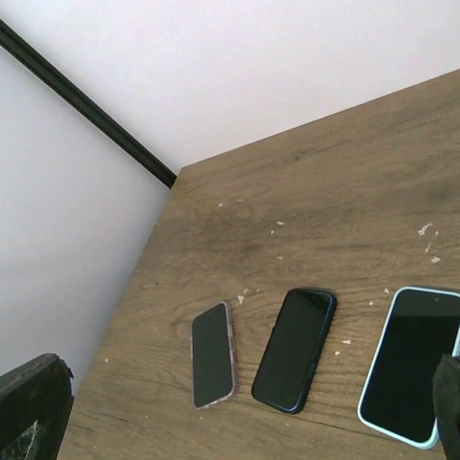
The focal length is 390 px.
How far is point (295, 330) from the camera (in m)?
0.489
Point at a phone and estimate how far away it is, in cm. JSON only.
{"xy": [425, 323], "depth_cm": 39.2}
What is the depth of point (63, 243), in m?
0.819
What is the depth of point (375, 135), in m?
0.612
